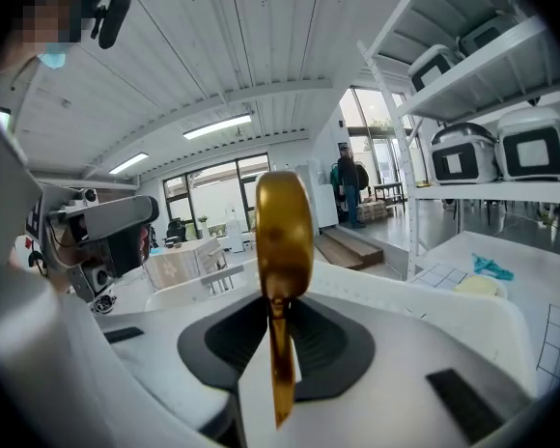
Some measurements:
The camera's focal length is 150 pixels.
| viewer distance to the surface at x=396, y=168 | 3.3 metres. |
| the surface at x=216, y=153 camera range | 3.4 metres. |
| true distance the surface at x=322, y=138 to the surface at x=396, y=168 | 2.3 metres. |
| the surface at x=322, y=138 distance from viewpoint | 3.2 metres. |
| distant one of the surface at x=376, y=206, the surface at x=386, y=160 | The surface at x=386, y=160. |
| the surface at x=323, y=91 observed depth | 1.7 metres. |
